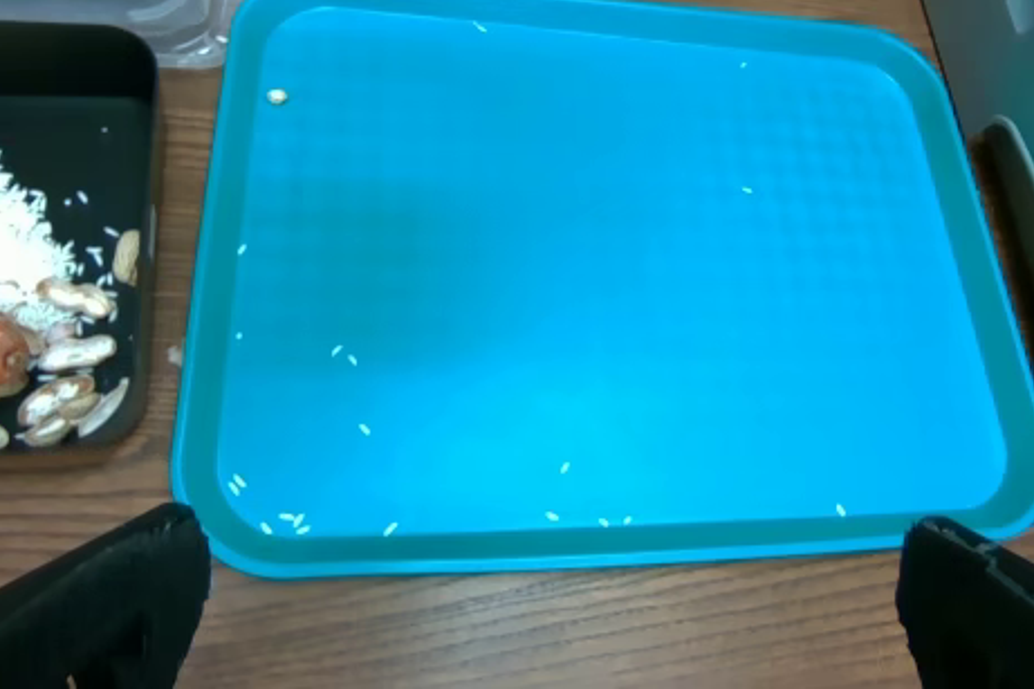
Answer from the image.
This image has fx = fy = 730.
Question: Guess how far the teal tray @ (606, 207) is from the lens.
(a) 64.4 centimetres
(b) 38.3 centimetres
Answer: b

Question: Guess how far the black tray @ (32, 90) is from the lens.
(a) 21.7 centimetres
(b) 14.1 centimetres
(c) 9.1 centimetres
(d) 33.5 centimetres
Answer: d

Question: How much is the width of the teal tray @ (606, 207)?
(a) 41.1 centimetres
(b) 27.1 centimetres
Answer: a

